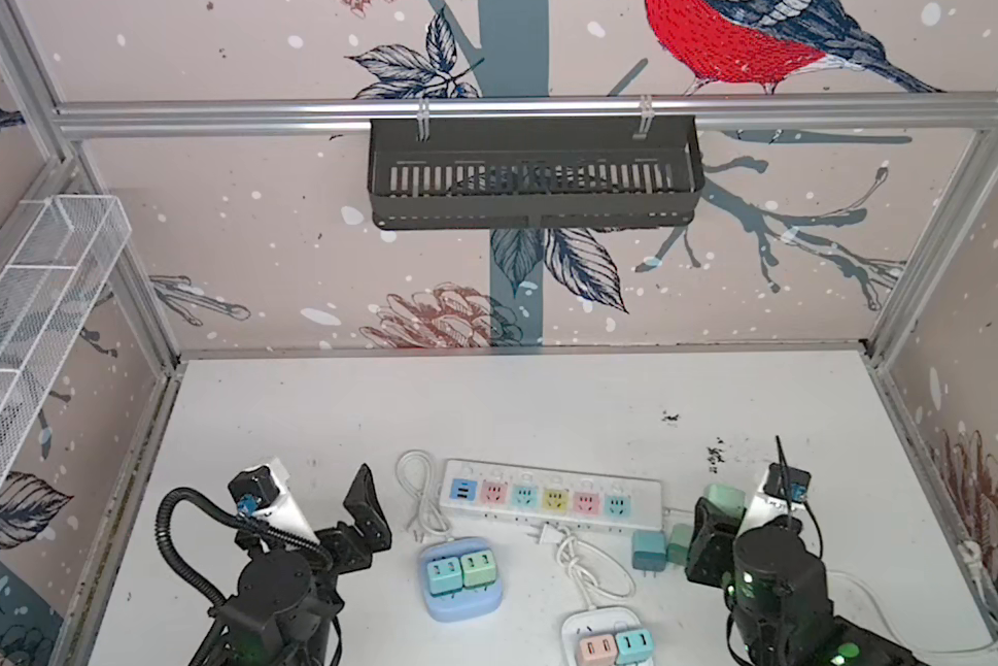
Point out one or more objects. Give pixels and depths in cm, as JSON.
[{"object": "blue square power strip", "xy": [479, 604], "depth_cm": 93.1}, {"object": "green charger", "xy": [475, 569], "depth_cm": 90.3}, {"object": "pink charger plug", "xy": [595, 654], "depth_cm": 83.0}, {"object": "teal charger", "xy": [444, 574], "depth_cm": 89.3}, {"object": "white square power strip", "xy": [607, 648], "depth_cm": 83.2}, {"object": "white square strip cable", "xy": [594, 572], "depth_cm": 96.7}]
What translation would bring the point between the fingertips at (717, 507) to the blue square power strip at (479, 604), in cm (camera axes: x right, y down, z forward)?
-26.3, 13.3, 10.5
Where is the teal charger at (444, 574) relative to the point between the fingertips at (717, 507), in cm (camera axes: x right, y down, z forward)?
-30.5, 8.8, 6.8
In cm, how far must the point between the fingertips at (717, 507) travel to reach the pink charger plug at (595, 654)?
21.0
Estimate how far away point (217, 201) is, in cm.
107.0
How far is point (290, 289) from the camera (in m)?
1.187
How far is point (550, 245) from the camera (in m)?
1.139
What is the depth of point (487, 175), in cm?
107.5
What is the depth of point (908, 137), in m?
0.992
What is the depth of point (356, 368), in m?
1.249
